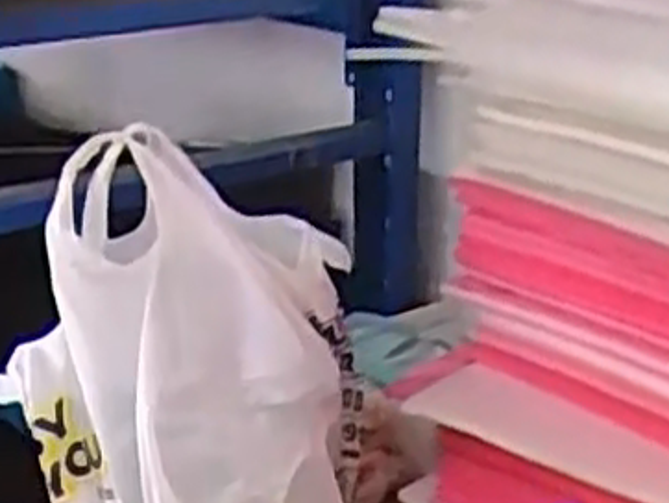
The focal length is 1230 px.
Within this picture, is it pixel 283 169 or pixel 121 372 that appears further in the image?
pixel 283 169

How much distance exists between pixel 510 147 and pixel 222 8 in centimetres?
40.4

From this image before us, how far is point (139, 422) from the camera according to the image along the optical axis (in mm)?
863

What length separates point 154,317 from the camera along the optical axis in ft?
2.79

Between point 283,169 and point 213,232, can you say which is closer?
point 213,232

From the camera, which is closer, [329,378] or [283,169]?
[329,378]

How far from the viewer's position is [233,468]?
844 mm

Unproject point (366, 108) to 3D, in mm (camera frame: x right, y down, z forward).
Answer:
(38, -163, 1421)

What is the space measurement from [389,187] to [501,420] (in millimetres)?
524

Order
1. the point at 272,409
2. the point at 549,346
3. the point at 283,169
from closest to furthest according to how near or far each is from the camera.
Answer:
the point at 272,409
the point at 549,346
the point at 283,169

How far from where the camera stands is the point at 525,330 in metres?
0.96

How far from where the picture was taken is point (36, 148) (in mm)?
1177

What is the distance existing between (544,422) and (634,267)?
0.14 m

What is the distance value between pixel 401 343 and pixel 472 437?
37.6 centimetres

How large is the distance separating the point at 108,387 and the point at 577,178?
0.37 m

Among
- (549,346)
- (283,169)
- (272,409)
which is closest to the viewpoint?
(272,409)

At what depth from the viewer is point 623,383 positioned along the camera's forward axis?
2.933 feet

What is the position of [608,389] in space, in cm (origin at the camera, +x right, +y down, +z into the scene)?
(20.5, 10.3, 90.5)

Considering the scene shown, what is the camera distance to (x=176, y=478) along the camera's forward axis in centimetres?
84.5

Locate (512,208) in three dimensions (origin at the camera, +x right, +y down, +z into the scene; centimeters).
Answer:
(13.6, -3.3, 93.3)

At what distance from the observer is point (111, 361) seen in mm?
871

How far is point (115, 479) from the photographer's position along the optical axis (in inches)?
35.15

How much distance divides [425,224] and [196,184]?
58.7 cm
